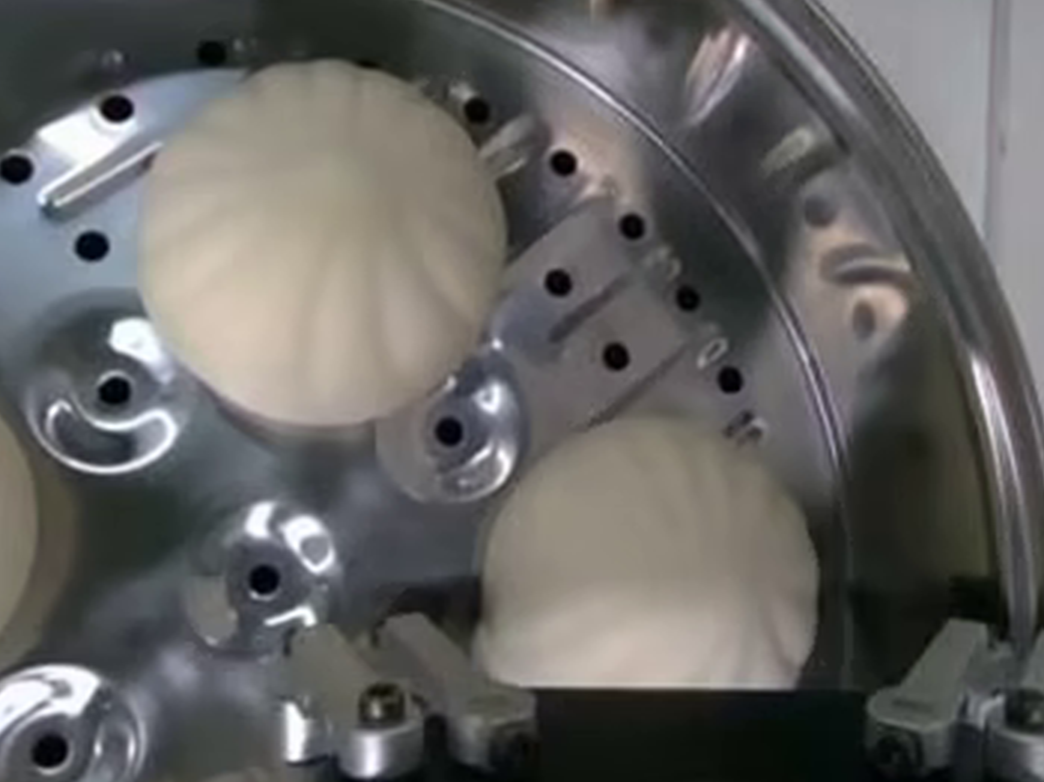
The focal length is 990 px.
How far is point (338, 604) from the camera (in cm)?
21.5
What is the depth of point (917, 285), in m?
0.20
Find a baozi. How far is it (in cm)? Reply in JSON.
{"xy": [645, 574], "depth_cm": 19.6}
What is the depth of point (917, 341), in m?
0.20
